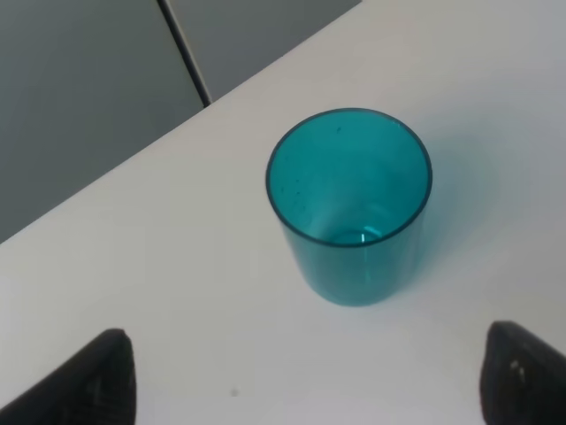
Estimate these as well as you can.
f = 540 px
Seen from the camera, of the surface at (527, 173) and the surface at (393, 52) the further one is the surface at (393, 52).
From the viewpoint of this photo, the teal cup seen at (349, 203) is 30 cm away.
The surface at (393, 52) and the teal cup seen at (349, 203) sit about 13 cm from each other.
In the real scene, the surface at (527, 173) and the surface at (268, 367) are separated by 19 cm, point to point.
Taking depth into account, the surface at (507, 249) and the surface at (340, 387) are 12 cm apart.
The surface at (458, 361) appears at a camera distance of 27 cm.
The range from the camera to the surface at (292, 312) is 30 cm.
